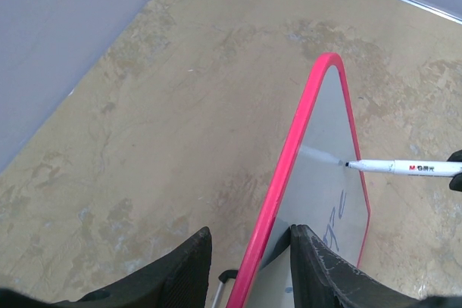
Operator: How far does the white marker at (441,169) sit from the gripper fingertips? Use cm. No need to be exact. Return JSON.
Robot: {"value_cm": 13}
